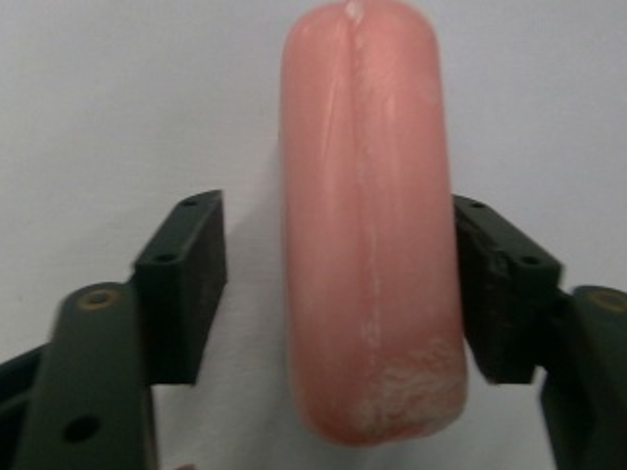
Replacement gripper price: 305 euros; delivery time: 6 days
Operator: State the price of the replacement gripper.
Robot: The replacement gripper costs 305 euros.
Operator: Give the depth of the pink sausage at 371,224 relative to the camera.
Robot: 69 mm.
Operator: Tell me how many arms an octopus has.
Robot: An octopus has eight arms.
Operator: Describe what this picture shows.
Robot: A pink sausage-shaped item lies on a pale surface between the two dark fingers of a gripper.
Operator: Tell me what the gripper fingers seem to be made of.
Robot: dark, hard plastic
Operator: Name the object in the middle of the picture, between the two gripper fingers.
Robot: a pink sausage
